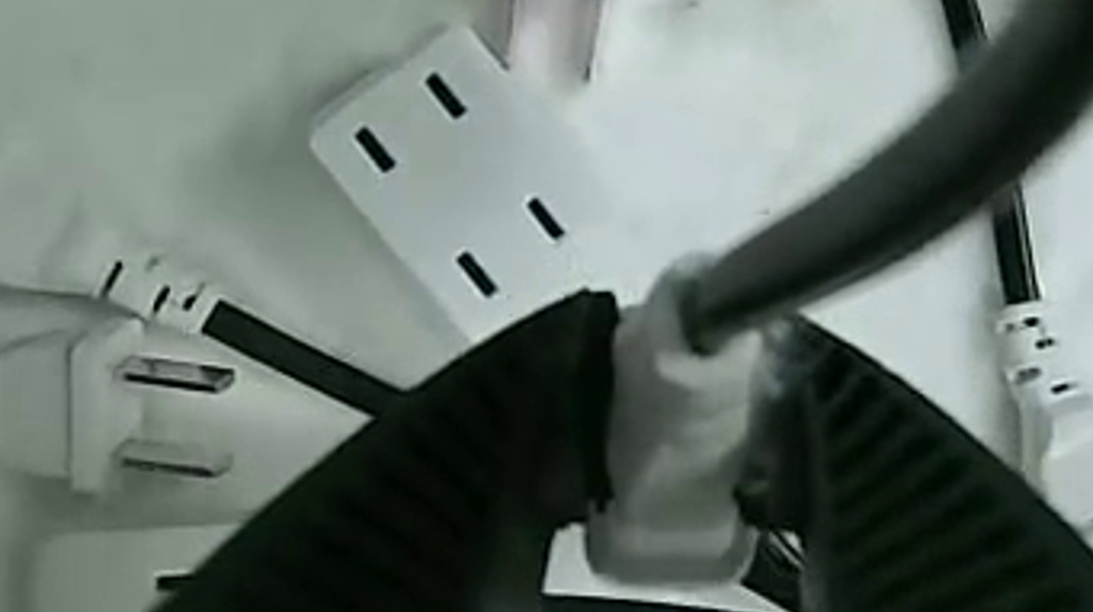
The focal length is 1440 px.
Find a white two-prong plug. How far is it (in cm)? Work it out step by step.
Location: (671, 488)
Opposite edges: (614, 415), (754, 431)
Span in pixels = sqrt((754 - 614)^2 + (431 - 415)^2) = 141 px
Real span ≈ 1.2 cm
Depth = focal length * real span / span in pixels = 1440 * 1.2 / 141 = 12.3 cm
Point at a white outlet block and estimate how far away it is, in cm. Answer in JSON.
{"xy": [469, 181], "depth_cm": 19.6}
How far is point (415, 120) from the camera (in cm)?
19.6
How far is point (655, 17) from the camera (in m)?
0.222
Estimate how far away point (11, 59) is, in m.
0.210
